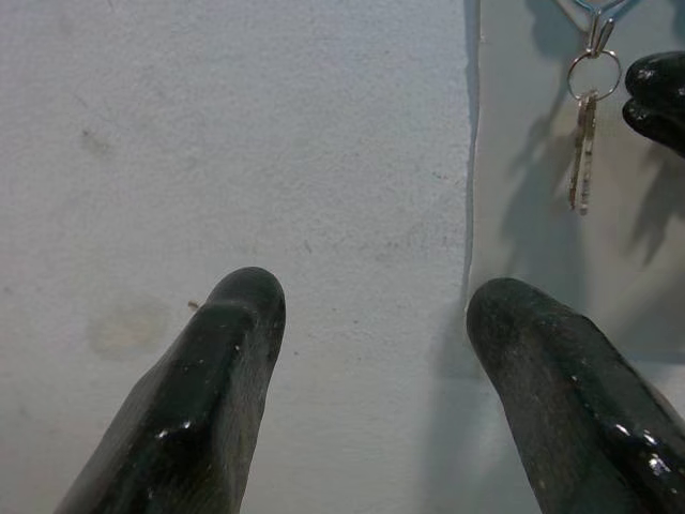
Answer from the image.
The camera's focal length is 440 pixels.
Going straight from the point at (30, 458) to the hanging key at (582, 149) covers 537 mm.
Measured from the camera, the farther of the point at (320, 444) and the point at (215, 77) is the point at (320, 444).
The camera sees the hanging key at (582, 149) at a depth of 223 mm.
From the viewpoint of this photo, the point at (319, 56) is 232 mm away.
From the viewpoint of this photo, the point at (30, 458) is 423 mm away.
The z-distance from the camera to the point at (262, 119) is 250 mm.
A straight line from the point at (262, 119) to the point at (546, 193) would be 164 mm long.
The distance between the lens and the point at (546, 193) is 235 mm.
